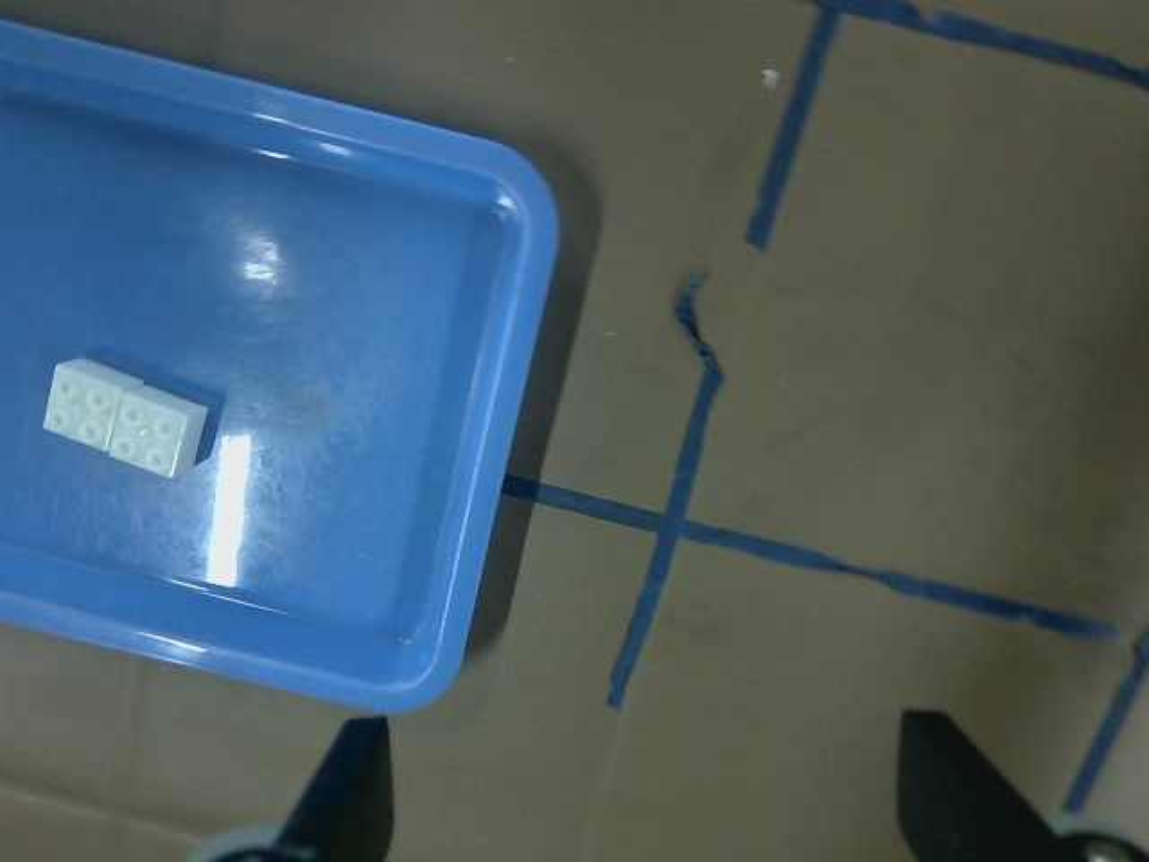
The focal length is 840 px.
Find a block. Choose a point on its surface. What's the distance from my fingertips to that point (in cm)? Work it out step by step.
Where the fingertips would meet: at (639, 731), depth ≈ 16.0 cm
Block: at (85, 394), depth ≈ 38.6 cm
Forward = object depth - fingertip depth = 38.6 - 16.0 = 22.6 cm
Right of the fingertips ≈ -24.0 cm
Down from the fingertips ≈ -7.5 cm
Total distance = sqrt(forward^2 + right^2 + down^2) = sqrt(22.6^2 + (-24.0)^2 + (-7.5)^2) = 33.8 cm
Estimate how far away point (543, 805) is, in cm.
44.3
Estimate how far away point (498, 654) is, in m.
0.42
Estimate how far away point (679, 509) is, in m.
0.40
